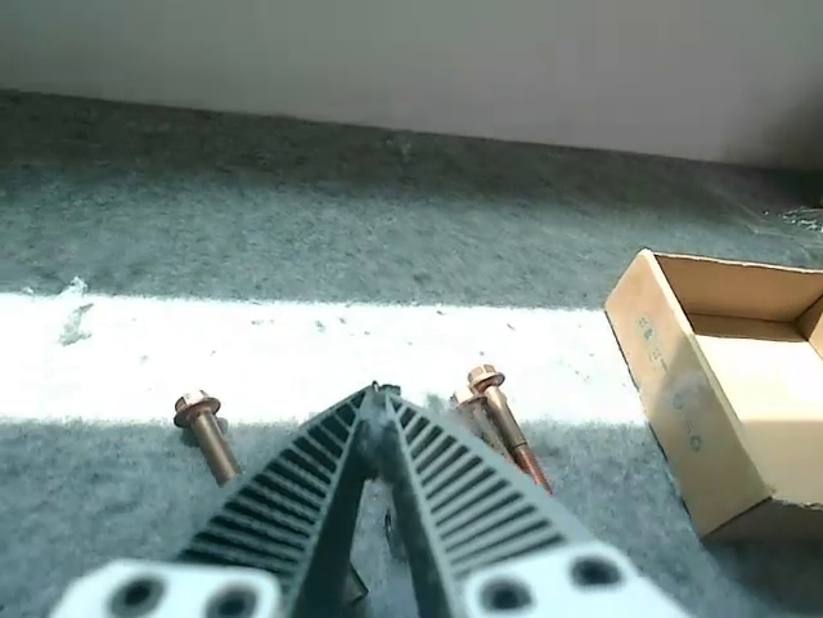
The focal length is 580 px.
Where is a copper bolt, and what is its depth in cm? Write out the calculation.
Position in the image: (484, 379)
Edge pixels: (478, 366), (551, 489)
Size in pixels = sqrt((551 - 478)^2 + (489 - 366)^2) = 143 px
Physical size ≈ 6.7 cm
Depth = focal length * physical size / size in pixels = 580 * 6.7 / 143 = 27.2 cm
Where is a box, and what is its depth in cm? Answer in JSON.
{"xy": [718, 335], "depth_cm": 37.1}
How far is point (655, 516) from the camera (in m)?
0.273
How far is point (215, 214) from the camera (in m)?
0.359
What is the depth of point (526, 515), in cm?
8.5
